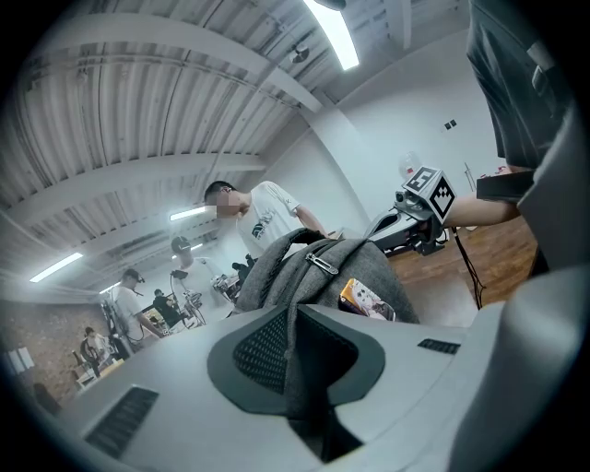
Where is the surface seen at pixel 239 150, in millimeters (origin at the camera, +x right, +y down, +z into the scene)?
(-1041, -1620, 2392)

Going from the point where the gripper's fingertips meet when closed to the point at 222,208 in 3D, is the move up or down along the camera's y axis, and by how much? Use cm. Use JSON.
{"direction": "up", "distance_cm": 21.2}

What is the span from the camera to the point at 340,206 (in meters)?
2.565

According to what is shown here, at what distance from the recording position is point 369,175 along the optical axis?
6.368 ft

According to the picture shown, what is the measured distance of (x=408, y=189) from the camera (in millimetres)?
212

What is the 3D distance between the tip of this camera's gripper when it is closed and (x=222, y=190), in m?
0.899

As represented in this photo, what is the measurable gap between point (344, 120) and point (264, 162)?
6.097 feet

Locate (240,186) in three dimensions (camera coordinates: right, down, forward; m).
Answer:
(-1.418, -1.271, 3.537)

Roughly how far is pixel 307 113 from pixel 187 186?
8.732ft

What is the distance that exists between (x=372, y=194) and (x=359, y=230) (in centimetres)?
78.1

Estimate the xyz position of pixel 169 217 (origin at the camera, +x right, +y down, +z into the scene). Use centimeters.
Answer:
(-286.1, -38.3, 260.3)

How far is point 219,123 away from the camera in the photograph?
151.5 cm

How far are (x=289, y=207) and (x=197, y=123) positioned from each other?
181.1 cm

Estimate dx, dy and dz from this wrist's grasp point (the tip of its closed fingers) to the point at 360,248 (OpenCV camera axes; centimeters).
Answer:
(7.7, -3.5, 5.4)

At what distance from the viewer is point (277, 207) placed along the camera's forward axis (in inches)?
34.46

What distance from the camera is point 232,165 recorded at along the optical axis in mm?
2244

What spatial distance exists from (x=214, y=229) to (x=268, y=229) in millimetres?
4615

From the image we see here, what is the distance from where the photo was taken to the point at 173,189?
2.125 meters

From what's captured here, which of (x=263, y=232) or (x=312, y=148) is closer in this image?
(x=263, y=232)

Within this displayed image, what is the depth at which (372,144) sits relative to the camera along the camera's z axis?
1791 millimetres

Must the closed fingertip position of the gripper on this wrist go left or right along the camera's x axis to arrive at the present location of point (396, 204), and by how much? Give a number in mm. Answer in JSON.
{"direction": "right", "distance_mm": 206}

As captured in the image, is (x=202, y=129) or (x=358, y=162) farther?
(x=358, y=162)

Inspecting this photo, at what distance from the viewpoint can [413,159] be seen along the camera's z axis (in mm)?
1465

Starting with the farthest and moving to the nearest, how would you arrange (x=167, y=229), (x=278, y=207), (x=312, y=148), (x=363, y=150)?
(x=167, y=229) > (x=312, y=148) > (x=363, y=150) > (x=278, y=207)

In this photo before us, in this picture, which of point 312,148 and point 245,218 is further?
point 312,148

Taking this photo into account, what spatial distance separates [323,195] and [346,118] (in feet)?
4.708

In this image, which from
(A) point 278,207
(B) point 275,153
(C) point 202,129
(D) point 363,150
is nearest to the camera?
(A) point 278,207
